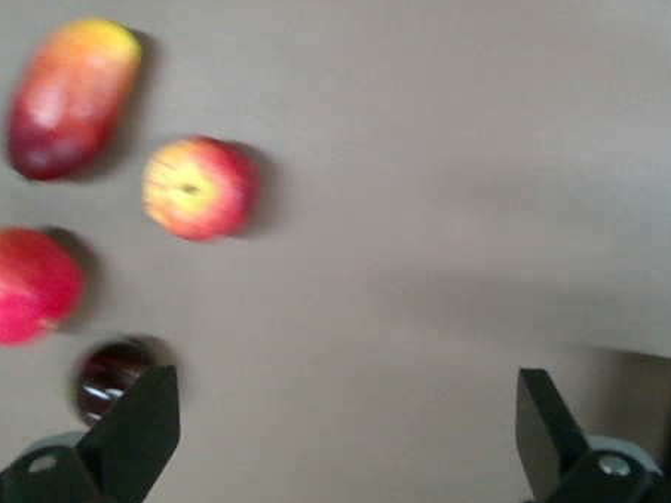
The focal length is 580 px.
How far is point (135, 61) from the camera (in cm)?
42.1
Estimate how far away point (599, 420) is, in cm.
43.2
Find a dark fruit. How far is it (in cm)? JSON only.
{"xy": [113, 373], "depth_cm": 38.5}
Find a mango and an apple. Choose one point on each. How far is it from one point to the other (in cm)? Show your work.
Mango: pixel (71, 100), depth ≈ 37.3 cm
Apple: pixel (202, 189), depth ≈ 36.2 cm
Difference in the image plane ≈ 10.6 cm
Depth difference = 37.3 − 36.2 = 1.1 cm
Total distance = √(difference in the image plane² + depth difference²) = √(10.6² + 1.1²) = 10.7 cm
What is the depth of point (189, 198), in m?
0.36
